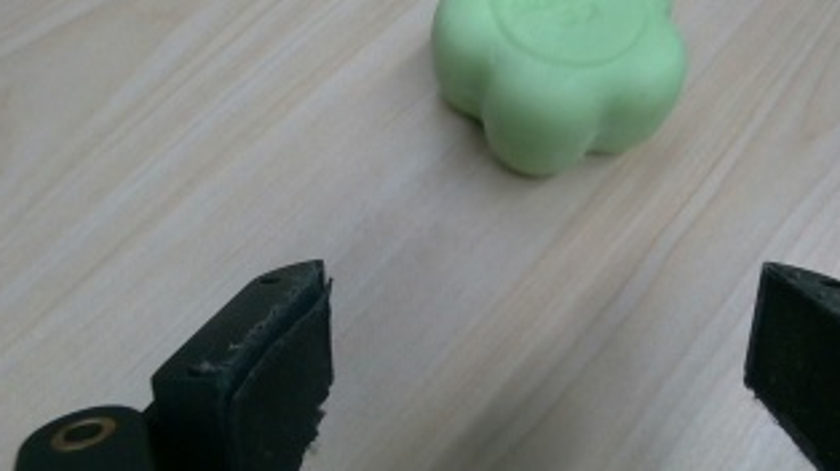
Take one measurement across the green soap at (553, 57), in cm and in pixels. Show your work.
Physical span ≈ 6.1 cm
Edge pixels: (434, 57), (683, 57)
Span in the image = 683 - 434 = 249 px
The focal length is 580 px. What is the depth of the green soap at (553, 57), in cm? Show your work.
Depth = focal length × physical span / span in the image = 580 × 6.1 / 249 = 14.2 cm
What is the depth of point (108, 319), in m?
0.147
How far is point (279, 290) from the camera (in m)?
0.083
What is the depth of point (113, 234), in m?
0.154
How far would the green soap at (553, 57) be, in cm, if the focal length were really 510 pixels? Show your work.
Depth = focal length × physical span / span in the image = 510 × 6.1 / 249 = 12.5 cm
